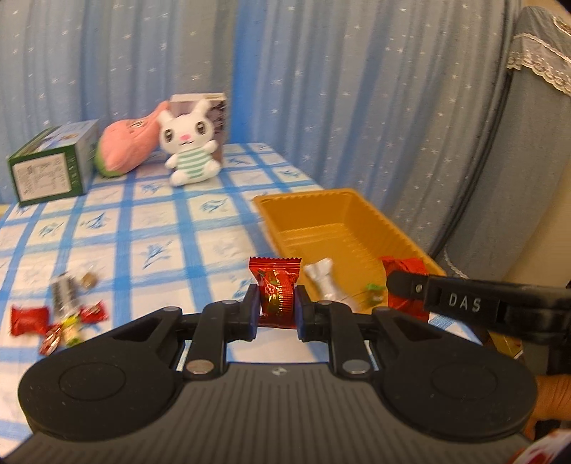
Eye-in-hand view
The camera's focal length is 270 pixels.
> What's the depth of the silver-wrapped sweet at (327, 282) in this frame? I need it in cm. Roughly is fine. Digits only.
36
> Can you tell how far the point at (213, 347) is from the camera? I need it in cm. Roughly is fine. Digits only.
7
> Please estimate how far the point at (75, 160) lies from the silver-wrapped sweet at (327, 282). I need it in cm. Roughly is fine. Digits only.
57
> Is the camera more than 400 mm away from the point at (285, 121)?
yes
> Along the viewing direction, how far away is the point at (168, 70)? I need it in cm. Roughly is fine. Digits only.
71
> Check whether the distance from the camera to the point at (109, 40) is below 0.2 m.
no
